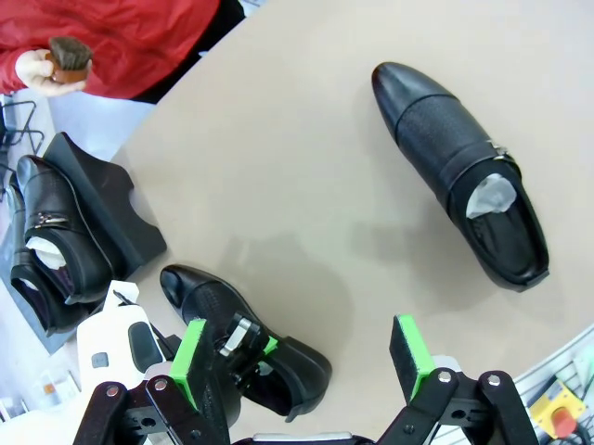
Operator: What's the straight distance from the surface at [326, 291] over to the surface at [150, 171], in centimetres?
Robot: Roughly 32.2 cm in a straight line.
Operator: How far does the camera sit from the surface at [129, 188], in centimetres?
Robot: 48.2 cm.
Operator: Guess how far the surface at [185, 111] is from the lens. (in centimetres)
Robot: The depth is 45.8 cm.
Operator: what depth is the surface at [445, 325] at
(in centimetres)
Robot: Looks like 35.3 cm.
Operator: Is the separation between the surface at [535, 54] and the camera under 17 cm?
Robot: no
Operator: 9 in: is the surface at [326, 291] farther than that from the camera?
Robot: yes
